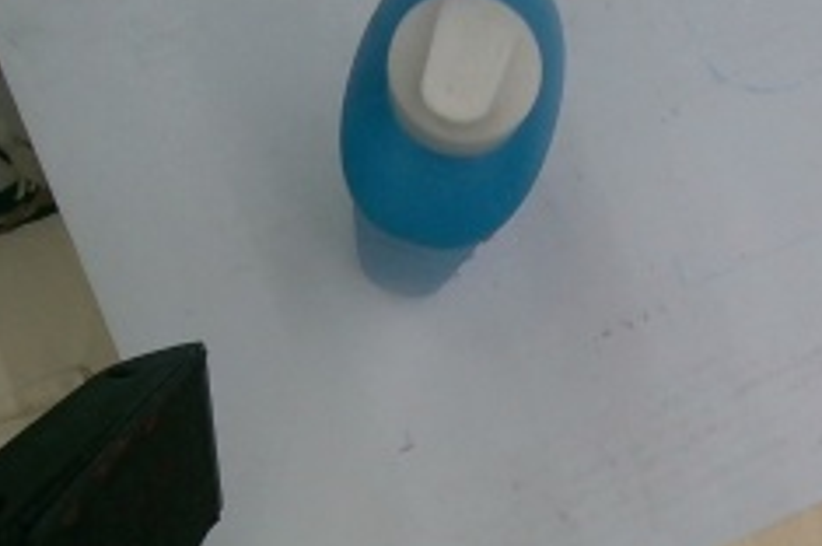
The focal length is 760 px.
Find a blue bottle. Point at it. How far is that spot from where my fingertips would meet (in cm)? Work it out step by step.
Where the fingertips would meet: pixel (537, 390), depth: about 11.2 cm
Blue bottle: pixel (459, 57), depth: about 15.0 cm
Forward = object depth - fingertip depth = 15.0 - 11.2 = 3.8 cm
Right of the fingertips: about -1.2 cm
Down from the fingertips: about -6.3 cm
Distance = sqrt(forward^2 + right^2 + down^2) = sqrt(3.8^2 + (-1.2)^2 + (-6.3)^2) = 7.5 cm
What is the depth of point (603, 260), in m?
0.357
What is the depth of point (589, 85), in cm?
35.7
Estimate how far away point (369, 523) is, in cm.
34.1
